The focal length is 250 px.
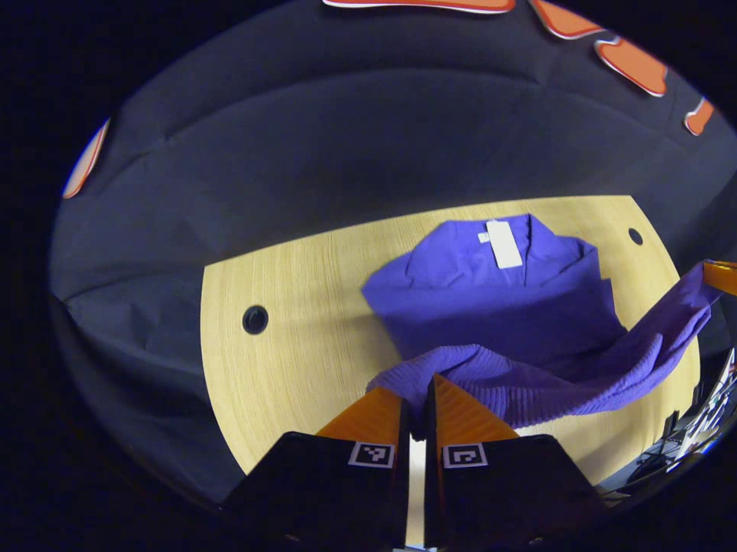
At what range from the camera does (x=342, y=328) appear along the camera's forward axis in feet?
1.190

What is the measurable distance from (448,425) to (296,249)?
1.324 feet

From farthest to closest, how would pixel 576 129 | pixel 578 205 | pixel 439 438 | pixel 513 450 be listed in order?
pixel 578 205, pixel 576 129, pixel 439 438, pixel 513 450

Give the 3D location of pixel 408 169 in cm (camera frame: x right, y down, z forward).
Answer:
(4.6, -15.6, 28.4)

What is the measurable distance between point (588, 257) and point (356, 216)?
43.6 centimetres

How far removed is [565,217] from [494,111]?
342mm

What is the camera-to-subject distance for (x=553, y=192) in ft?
1.202

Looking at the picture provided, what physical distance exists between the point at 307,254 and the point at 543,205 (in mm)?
474

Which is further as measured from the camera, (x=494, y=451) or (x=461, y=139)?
(x=461, y=139)

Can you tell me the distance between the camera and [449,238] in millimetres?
380

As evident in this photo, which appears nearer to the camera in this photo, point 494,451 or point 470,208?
point 494,451

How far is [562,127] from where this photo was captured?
0.181 meters

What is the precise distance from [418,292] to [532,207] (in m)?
0.310

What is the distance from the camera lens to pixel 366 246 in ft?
1.344

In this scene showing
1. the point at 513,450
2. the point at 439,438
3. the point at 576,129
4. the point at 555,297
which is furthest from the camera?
the point at 555,297

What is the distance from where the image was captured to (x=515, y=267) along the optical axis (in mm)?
352

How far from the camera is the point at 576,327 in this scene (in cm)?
28.5

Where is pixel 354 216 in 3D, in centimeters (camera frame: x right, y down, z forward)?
(-2.6, -11.0, 39.4)

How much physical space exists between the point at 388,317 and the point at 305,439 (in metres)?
0.292

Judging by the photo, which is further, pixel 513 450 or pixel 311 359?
pixel 311 359

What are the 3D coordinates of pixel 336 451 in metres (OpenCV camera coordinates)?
(-0.015, 0.068, 0.064)

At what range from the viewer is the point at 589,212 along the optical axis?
1.209 ft

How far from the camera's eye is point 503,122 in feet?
0.635
